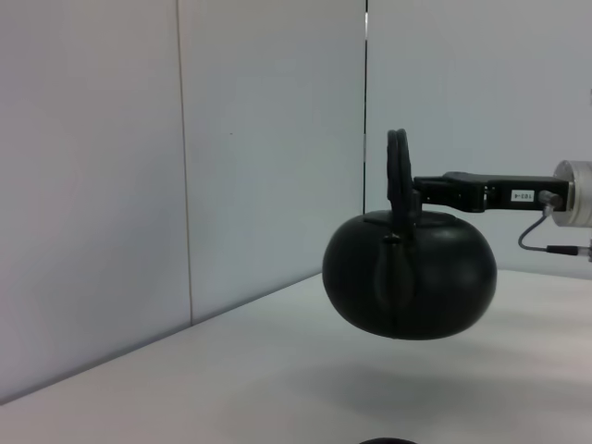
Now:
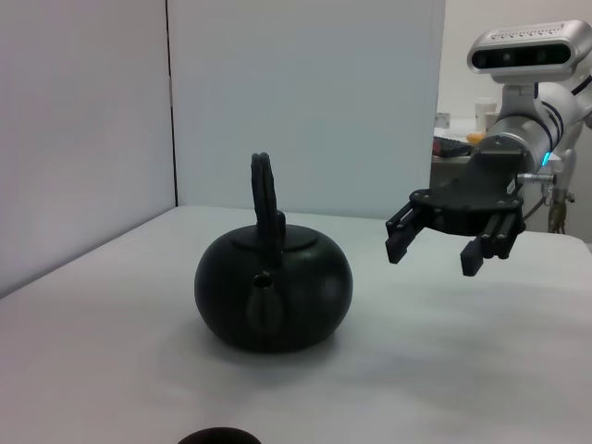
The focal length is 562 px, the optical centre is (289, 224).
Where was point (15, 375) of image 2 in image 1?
[219, 378]
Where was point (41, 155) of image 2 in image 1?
[252, 199]
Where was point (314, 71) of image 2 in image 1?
[508, 124]
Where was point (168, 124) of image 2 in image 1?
[361, 177]
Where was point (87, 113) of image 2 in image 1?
[291, 165]
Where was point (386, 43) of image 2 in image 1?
[589, 93]
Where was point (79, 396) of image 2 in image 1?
[270, 401]
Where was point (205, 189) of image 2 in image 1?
hidden
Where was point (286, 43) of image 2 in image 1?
[480, 98]
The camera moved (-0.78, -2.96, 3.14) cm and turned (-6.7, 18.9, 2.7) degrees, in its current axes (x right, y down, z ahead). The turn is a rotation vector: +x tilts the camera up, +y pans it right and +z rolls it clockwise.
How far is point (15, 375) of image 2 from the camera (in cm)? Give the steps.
Match in image 1: (219, 378)
Lens distortion: small
Corrected for the turn = (219, 378) rotated by (6.7, -18.9, -2.7) degrees = (26, 328)
Shift in y = 328 - 375 = -47 px
Pixels from centre = 328 - 224 = 104 px
Depth = (focal length × move down - pixels from centre × move ahead) / shift = (562 × (-2.96) - 104 × 3.14) / (-47) = (-1663.52 - 326.56) / (-47) = -1990.08 / (-47) = 42.3 cm
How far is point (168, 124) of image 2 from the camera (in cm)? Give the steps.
Match in image 1: (361, 177)
Lens distortion: small
Corrected for the turn = (361, 177) rotated by (6.7, -18.9, -2.7) degrees = (169, 109)
Shift in y = 109 - 124 = -15 px
Pixels from centre = 109 - 224 = -115 px
Depth = (focal length × move down - pixels from centre × move ahead) / shift = (562 × (-2.96) - (-115) × 3.14) / (-15) = (-1663.52 - (-361.1)) / (-15) = -1302.42 / (-15) = 86.8 cm
